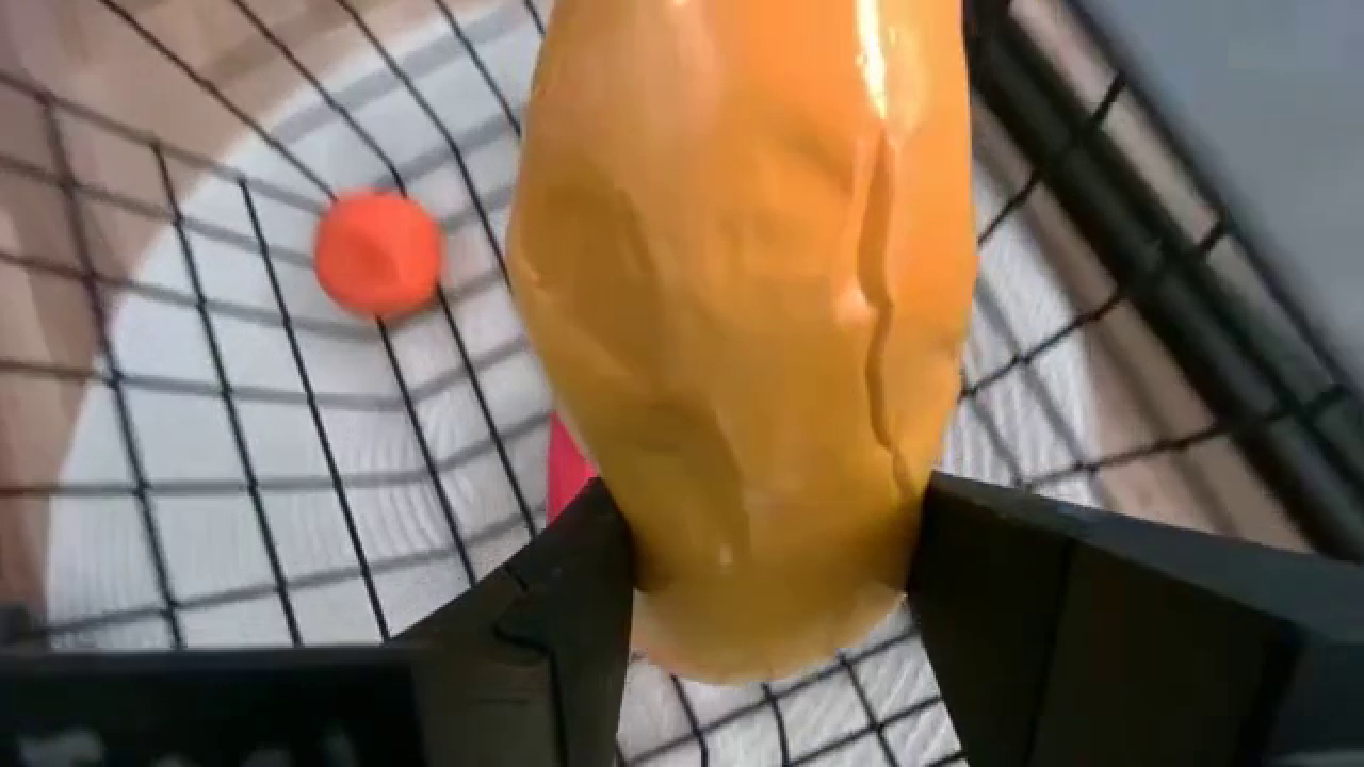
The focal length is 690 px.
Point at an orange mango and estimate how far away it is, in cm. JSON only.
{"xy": [744, 320], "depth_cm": 7.4}
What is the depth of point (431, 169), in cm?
27.4
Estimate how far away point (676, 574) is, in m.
0.093
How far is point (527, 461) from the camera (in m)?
0.244
